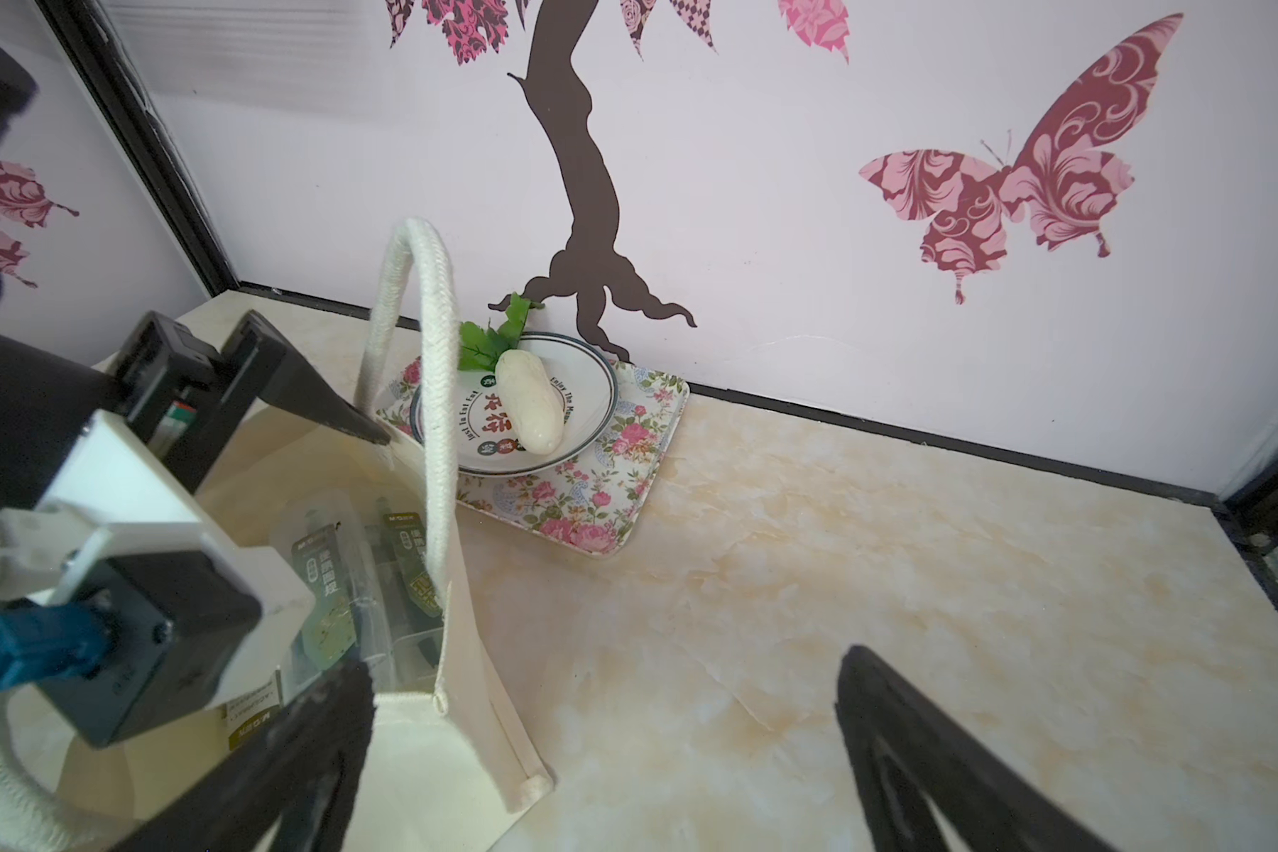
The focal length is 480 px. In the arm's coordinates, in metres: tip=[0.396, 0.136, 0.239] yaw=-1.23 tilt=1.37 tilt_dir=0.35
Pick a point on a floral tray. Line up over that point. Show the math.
Floral tray: at (627, 471)
Going straight down, the gripper lands: below the picture
Gap right in the picture ≈ 0.012 m
Gap up in the picture ≈ 0.262 m
Picture right, in the arm's axes = (cos(yaw), sin(yaw)) = (cos(-1.23), sin(-1.23)) = (0.334, -0.942)
Picture up, in the arm's axes = (-sin(yaw), cos(yaw)) = (0.942, 0.334)
Move = gap right × picture right + gap up × picture up = 0.012 × (0.334, -0.942) + 0.262 × (0.942, 0.334) = (0.251, 0.076) m
Target = tip + move = (0.396, 0.136) + (0.251, 0.076) = (0.647, 0.212) m
Length of the move = √(0.251² + 0.076²) = 0.262 m
Lined up already (within 0.02 m)? 0.262 ≥ 0.02, so no
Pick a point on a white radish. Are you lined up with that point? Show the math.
White radish: at (531, 402)
Going straight down, the gripper lands: below the picture
Gap right in the picture ≈ -0.073 m
Gap up in the picture ≈ 0.296 m
Picture right, in the arm's axes = (cos(yaw), sin(yaw)) = (cos(-1.23), sin(-1.23)) = (0.334, -0.942)
Picture up, in the arm's axes = (-sin(yaw), cos(yaw)) = (0.942, 0.334)
Move = gap right × picture right + gap up × picture up = -0.073 × (0.334, -0.942) + 0.296 × (0.942, 0.334) = (0.254, 0.168) m
Target = tip + move = (0.396, 0.136) + (0.254, 0.168) = (0.650, 0.304) m
Length of the move = √(0.254² + 0.168²) = 0.305 m
Lined up (within 0.02 m)? 0.305 ≥ 0.02, so no
